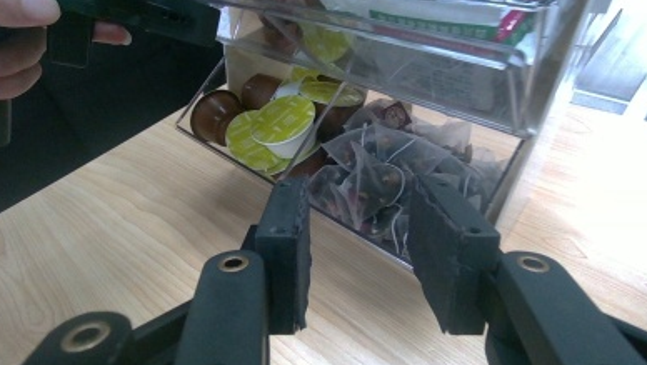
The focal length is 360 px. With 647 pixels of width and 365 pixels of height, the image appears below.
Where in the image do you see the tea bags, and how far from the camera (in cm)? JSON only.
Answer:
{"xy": [377, 179], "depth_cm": 24.3}

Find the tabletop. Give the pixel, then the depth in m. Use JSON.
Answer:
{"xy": [102, 234], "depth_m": 0.341}

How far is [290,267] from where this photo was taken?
7.5 centimetres

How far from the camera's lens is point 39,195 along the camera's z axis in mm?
390

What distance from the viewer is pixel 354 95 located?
0.29 metres

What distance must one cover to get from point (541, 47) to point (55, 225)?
16.49 inches

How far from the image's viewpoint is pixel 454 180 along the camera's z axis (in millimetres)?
235

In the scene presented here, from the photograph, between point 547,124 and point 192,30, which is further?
point 192,30

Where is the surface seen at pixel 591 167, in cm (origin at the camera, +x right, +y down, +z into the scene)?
(25.5, -1.4, 33.8)

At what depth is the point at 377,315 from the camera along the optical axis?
0.26 metres

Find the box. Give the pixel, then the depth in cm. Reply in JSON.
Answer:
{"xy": [509, 92], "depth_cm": 16.8}

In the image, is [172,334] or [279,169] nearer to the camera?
[172,334]

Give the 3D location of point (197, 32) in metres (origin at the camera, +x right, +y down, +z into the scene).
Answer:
(-0.077, -0.092, 0.222)

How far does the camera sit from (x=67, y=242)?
1.105ft

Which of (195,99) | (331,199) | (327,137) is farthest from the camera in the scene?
(195,99)

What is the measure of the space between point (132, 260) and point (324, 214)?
0.19 metres

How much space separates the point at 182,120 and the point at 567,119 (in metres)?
0.40

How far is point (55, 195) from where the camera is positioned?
38.7cm

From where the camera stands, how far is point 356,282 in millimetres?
277

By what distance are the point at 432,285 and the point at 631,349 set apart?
0.04 m

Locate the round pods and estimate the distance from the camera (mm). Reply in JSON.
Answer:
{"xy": [280, 120], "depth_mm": 277}
